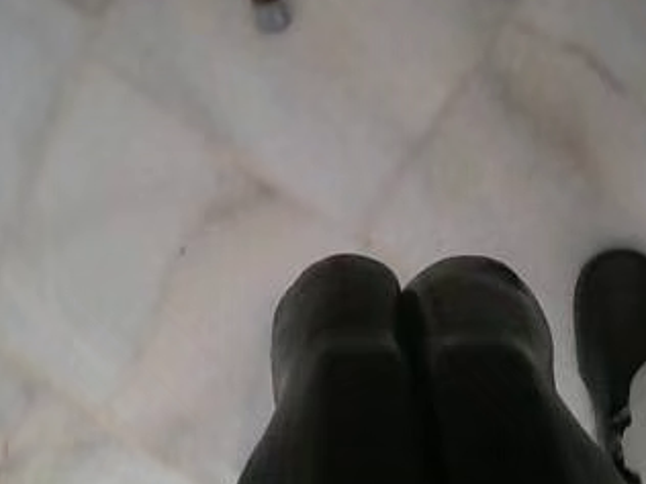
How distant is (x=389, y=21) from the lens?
63.2cm

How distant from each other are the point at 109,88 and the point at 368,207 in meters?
0.229

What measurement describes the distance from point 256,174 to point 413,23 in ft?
0.544

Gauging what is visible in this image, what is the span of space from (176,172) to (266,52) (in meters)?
0.118

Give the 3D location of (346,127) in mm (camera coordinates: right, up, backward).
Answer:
(18, 87, -638)

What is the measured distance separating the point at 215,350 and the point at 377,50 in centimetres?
26.6

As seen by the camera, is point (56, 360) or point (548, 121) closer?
point (548, 121)

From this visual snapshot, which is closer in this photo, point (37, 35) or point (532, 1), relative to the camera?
point (532, 1)

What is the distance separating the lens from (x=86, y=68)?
2.213ft

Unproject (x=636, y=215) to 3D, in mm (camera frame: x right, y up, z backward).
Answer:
(229, 19, -605)

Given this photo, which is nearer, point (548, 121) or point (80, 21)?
point (548, 121)

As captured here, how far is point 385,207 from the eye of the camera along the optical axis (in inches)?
25.04

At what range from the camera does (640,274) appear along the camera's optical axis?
0.587 meters

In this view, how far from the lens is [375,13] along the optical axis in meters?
0.634

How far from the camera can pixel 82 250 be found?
0.683 meters

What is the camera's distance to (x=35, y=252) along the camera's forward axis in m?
0.691

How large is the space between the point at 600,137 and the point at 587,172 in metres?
0.027

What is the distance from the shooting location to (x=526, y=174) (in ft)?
2.023

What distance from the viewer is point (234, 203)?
0.658 m

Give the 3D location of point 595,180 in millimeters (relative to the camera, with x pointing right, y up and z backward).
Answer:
(200, 45, -608)

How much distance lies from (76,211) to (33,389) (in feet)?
0.507
